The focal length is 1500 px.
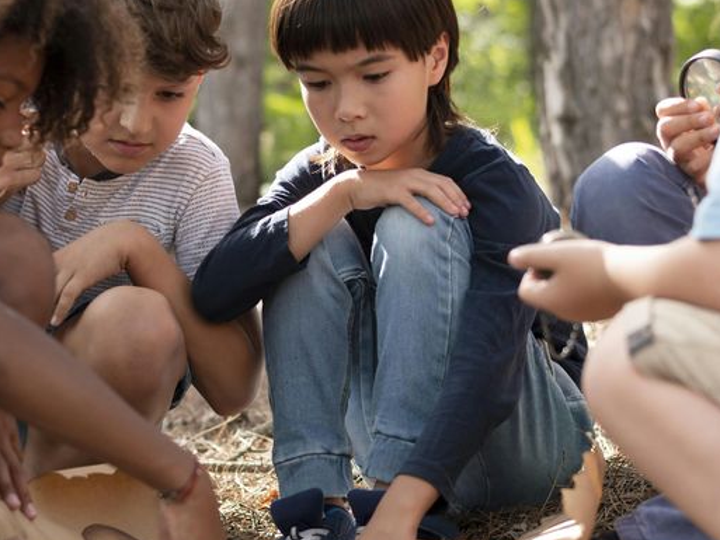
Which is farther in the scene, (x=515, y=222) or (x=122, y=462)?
(x=515, y=222)

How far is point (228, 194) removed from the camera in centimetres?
309

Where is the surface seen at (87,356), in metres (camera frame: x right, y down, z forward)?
(-0.49, 0.16, 2.67)

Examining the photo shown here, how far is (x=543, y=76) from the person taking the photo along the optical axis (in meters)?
5.12

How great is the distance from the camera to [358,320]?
2.85m

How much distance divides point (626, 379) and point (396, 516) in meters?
0.62

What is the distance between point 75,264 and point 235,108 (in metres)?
4.70

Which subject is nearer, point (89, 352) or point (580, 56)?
point (89, 352)

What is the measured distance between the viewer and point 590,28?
196 inches

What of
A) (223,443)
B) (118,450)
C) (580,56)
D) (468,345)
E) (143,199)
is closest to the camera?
(118,450)

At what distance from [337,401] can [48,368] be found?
86 centimetres

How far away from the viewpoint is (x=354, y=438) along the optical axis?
2.93 meters

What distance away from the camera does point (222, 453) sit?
368cm

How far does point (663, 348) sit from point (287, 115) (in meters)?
7.14

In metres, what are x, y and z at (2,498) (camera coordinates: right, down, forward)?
(-0.58, 0.37, 2.41)

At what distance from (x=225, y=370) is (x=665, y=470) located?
4.02 ft

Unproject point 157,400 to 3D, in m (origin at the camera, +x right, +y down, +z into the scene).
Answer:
(-0.38, 0.24, 2.79)

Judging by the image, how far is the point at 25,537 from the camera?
7.73ft

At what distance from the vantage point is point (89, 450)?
6.91ft

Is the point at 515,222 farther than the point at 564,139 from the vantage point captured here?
No

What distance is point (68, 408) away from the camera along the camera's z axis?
6.70ft

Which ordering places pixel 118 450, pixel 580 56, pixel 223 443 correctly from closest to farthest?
1. pixel 118 450
2. pixel 223 443
3. pixel 580 56

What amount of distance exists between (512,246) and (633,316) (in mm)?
731
